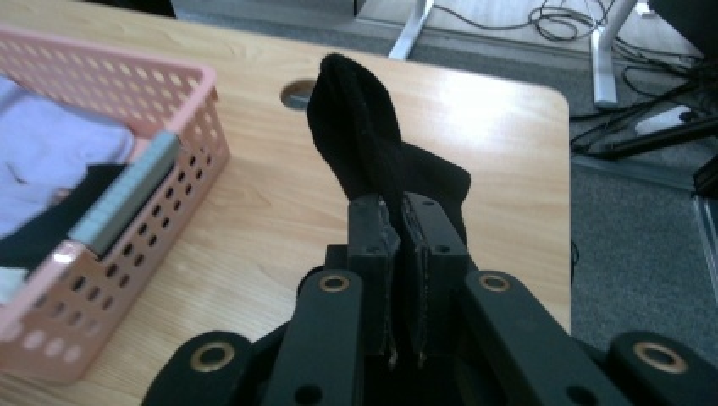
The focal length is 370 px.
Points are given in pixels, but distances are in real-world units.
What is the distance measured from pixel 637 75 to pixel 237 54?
5.072 ft

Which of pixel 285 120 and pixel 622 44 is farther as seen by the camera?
pixel 622 44

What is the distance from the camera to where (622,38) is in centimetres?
149.3

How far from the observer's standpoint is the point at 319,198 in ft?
0.963

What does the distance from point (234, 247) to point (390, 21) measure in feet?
5.145

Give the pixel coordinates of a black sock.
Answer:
(359,134)

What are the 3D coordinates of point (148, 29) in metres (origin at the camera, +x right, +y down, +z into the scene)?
(-0.253, -0.209, 0.440)

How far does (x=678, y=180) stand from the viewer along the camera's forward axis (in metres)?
1.076

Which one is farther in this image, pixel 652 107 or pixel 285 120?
pixel 652 107

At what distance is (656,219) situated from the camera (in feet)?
3.293

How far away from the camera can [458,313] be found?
0.250 ft

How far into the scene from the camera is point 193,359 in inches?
2.17

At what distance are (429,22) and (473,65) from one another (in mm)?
329

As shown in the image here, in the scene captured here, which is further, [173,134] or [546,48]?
[546,48]

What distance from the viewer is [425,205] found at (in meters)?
0.104

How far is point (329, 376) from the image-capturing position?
0.049 meters

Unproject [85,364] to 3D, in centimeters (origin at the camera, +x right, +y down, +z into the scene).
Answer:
(-16.2, 9.7, 21.7)

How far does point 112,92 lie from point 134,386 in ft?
0.761
